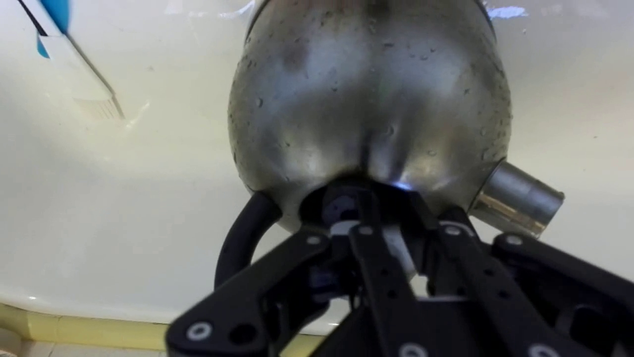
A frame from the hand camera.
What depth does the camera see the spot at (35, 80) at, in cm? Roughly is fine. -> It's about 32 cm away.
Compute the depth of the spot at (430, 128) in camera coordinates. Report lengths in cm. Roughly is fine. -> The depth is 17 cm.
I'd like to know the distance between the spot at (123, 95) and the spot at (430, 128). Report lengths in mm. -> Best guess: 283 mm.
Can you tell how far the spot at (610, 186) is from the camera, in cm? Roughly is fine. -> Roughly 36 cm.
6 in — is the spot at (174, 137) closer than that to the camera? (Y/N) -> N
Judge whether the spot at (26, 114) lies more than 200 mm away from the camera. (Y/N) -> Y
